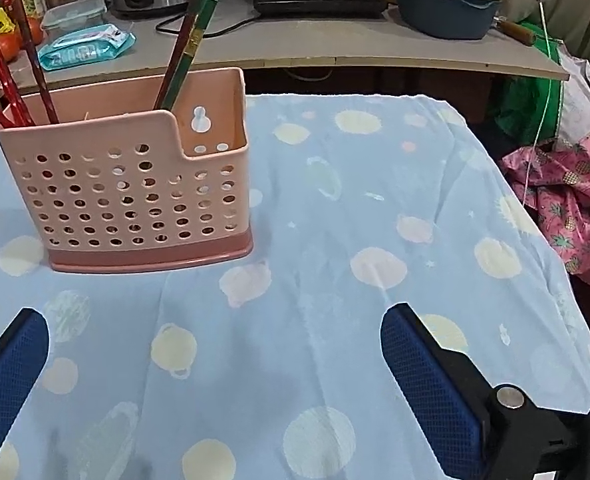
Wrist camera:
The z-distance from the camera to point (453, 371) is 9 centimetres.
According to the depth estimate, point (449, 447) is 8 centimetres from the camera.
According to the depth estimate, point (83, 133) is 23 centimetres from the camera.
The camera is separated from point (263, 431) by 25 centimetres.
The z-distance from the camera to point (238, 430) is 25 centimetres.
